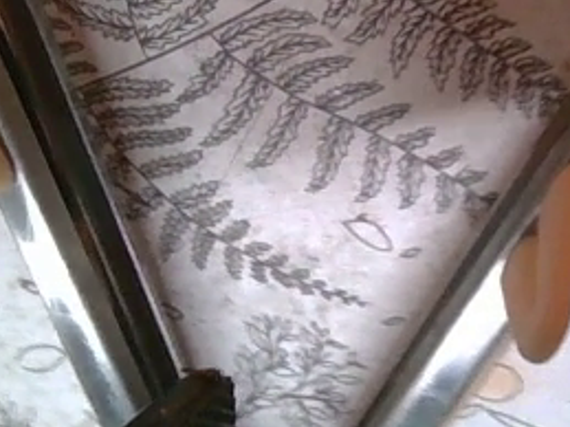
Estimate depth: the spot at (192, 238). around 14.6 centimeters
What's the range from the camera to the spot at (430, 5)? around 11.6 centimeters
From the camera, how far is the spot at (45, 337)? around 16.5 centimeters
